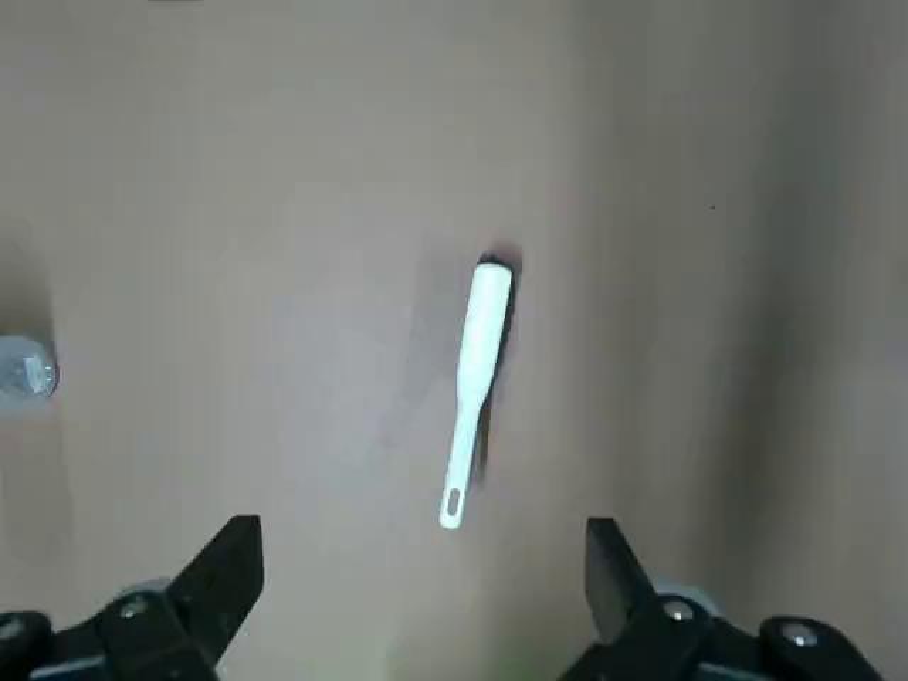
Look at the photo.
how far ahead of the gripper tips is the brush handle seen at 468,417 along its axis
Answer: 421mm
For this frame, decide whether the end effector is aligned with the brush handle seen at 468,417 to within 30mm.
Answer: no
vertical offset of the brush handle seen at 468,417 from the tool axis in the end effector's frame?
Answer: 76mm down
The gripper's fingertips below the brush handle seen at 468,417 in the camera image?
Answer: yes
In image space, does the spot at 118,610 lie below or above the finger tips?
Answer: below
